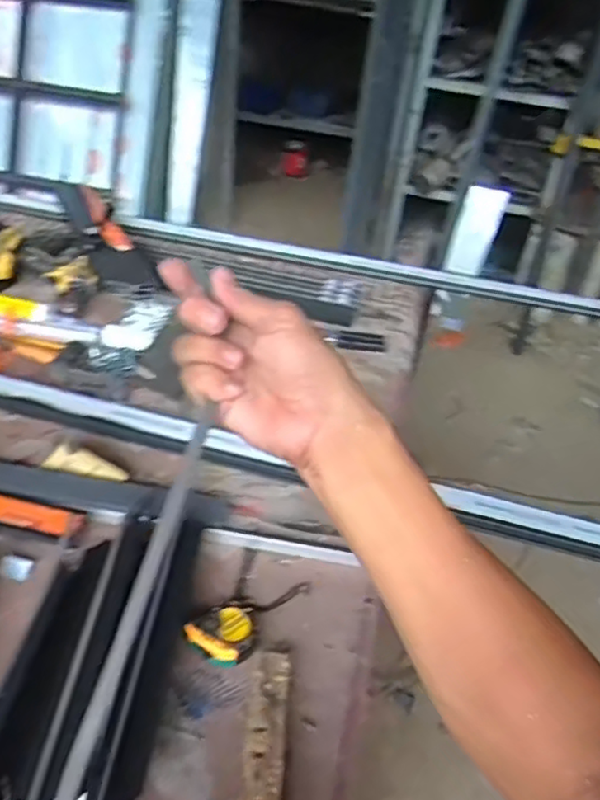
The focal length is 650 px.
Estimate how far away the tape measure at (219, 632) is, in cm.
79.0
